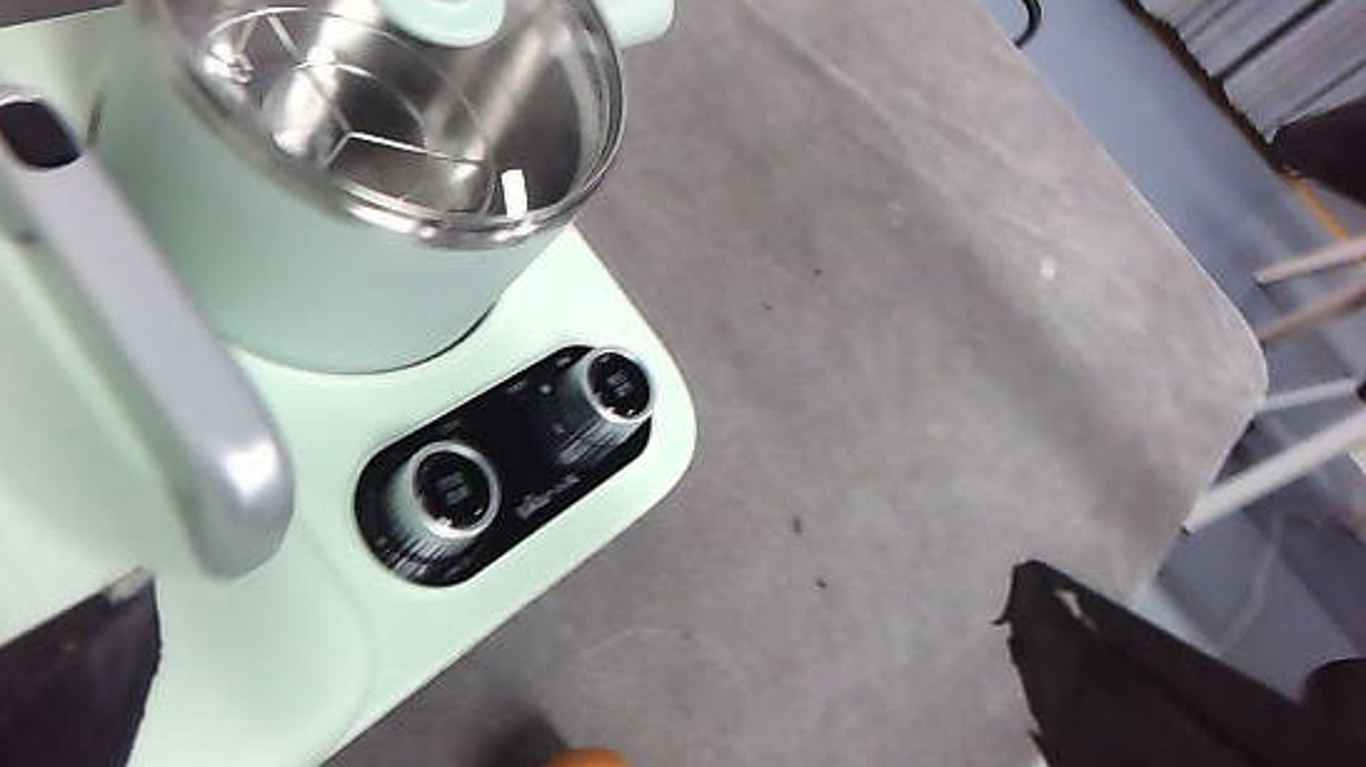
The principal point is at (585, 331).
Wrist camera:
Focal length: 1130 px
Relative to the camera, where is the lid? Axes are x right, y up, z backward; units are cm.
(-6.9, 9.7, -35.2)
Compute the position of the knob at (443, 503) relative to the camera in cm. Axis convention: x right, y up, z backward.
(-4.5, -5.4, -35.4)
